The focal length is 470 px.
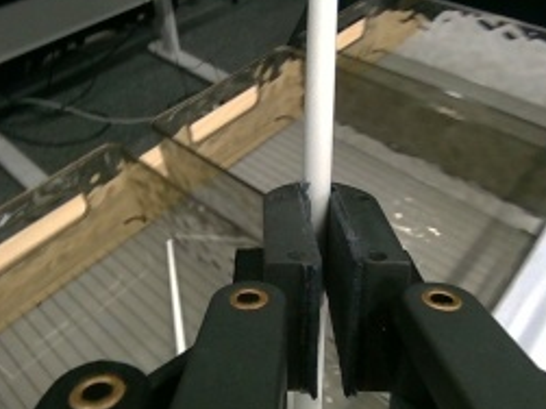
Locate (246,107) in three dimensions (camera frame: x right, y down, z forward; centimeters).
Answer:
(-2.4, -8.8, 42.7)

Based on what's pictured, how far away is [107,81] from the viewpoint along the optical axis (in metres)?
1.839

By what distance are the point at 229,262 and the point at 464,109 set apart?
21.0cm

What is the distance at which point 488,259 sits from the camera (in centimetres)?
34.4

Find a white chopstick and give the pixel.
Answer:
(318, 64)

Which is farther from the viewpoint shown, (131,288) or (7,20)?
(7,20)

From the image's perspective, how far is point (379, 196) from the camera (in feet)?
1.288

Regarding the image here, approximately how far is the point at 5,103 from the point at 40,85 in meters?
0.169

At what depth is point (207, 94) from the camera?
38.6 cm

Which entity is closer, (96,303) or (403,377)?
(403,377)

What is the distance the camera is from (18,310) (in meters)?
0.326

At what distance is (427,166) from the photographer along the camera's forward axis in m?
0.405

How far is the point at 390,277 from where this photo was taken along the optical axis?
78 mm

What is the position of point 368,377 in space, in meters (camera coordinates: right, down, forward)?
(0.016, 0.030, 0.082)

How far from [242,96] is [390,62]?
21.4 centimetres

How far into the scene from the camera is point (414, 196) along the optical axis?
0.391 m

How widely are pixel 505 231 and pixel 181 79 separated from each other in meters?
1.650

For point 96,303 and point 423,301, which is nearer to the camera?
point 423,301
